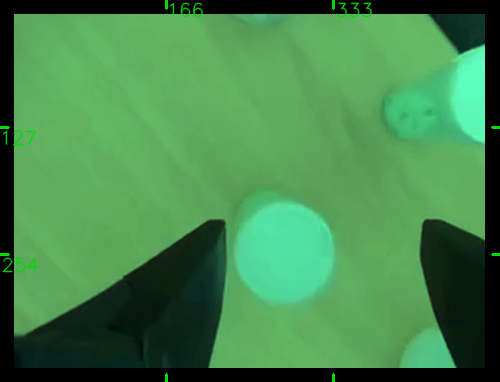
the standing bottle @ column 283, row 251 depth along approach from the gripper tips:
0.8 cm
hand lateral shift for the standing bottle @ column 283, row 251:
0.8 cm to the left
